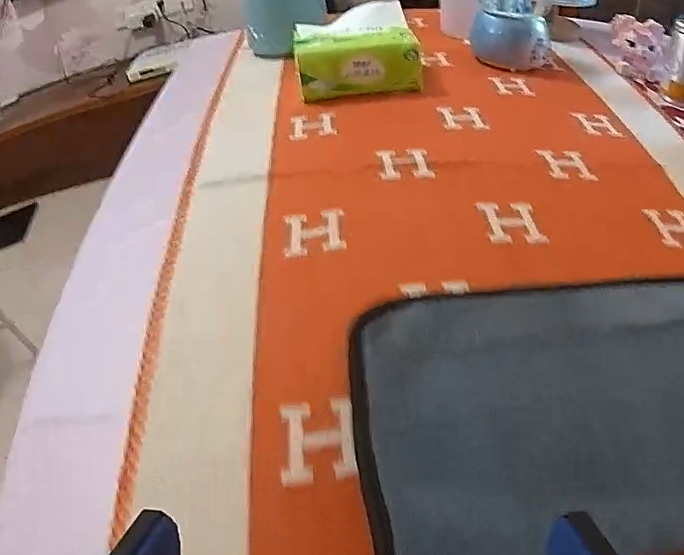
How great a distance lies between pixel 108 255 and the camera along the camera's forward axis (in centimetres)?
41.2

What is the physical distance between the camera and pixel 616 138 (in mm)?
486

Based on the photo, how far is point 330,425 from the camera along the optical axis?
279 mm

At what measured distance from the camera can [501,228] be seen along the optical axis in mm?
387

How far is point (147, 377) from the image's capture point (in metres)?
0.315

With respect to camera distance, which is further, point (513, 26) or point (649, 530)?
point (513, 26)

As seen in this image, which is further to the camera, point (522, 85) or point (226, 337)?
point (522, 85)

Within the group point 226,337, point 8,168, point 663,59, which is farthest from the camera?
point 8,168

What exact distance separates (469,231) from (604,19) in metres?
1.257

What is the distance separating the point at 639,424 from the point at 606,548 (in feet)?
0.639

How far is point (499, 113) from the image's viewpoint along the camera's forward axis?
1.712ft

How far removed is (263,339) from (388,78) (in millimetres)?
355

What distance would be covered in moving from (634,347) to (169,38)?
2.175 metres

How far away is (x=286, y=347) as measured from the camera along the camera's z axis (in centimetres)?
32.2

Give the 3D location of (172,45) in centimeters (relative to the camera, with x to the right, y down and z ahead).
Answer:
(-67.3, -96.3, 191.1)

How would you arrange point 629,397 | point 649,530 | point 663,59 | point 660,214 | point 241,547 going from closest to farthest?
point 649,530
point 241,547
point 629,397
point 660,214
point 663,59

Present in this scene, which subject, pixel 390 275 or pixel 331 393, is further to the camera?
pixel 390 275

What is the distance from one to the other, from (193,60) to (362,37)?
327 millimetres

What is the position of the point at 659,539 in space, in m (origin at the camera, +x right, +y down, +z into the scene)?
(0.152, 0.117, 0.193)

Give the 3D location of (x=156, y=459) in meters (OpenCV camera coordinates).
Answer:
(-0.107, 0.100, 0.273)

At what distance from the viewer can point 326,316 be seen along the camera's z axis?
1.106 feet

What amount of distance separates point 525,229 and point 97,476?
1.119 feet

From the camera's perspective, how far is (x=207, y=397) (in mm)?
300
